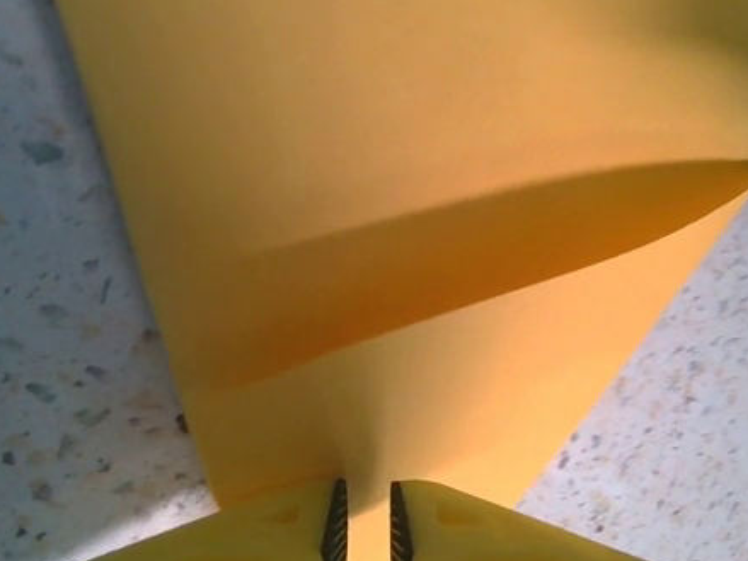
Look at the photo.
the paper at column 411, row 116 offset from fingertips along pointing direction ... 2.2 cm
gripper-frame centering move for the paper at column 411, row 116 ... right: 0.5 cm, up: 5.0 cm
